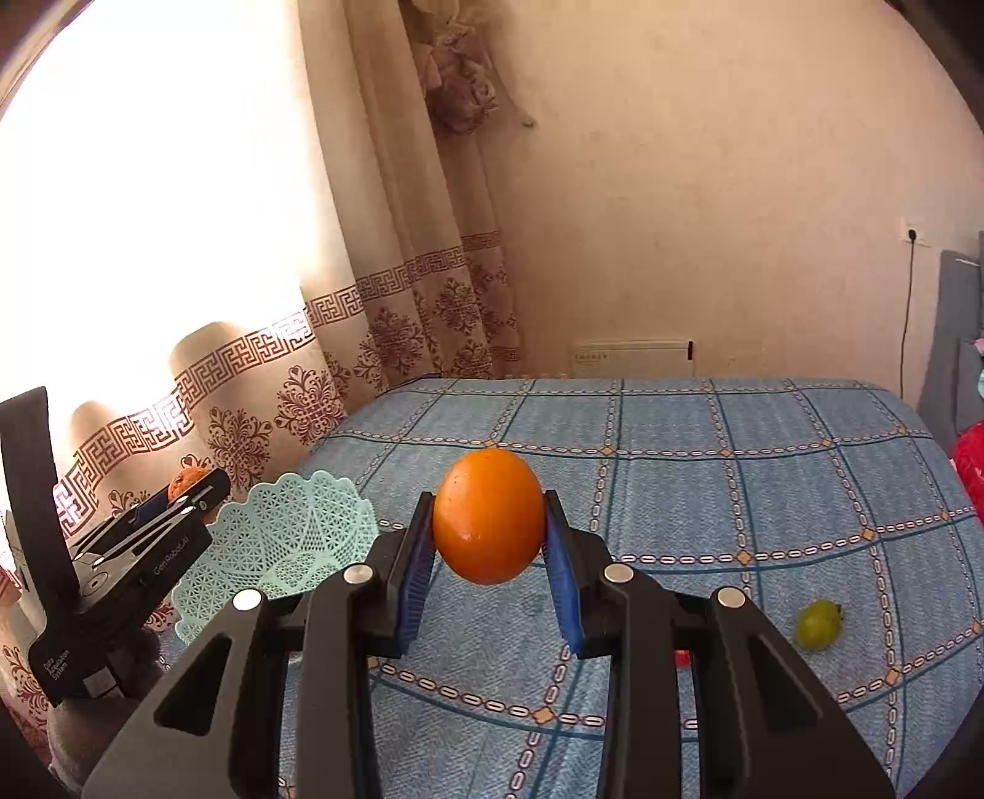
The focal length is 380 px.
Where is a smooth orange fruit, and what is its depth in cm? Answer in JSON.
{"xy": [490, 517], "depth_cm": 10.2}
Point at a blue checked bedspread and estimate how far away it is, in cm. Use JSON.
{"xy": [791, 492], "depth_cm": 25.5}
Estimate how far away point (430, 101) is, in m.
0.76
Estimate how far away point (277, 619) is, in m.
0.06
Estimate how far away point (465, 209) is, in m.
1.05
